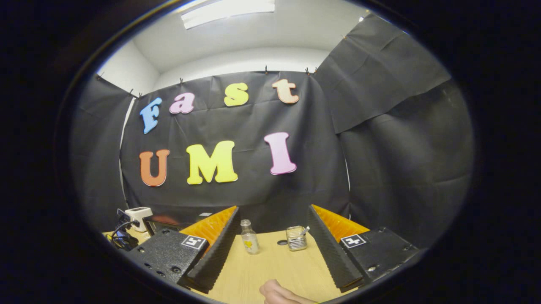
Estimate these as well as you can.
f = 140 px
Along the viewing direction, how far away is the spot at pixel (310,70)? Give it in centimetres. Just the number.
110.8
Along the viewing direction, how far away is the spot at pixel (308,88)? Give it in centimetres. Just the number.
100.2
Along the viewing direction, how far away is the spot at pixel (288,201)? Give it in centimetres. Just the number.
83.7
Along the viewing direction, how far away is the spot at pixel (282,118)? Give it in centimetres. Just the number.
94.8
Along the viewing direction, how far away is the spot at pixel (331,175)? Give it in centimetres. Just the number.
87.7
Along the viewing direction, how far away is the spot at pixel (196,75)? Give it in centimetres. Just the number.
102.1
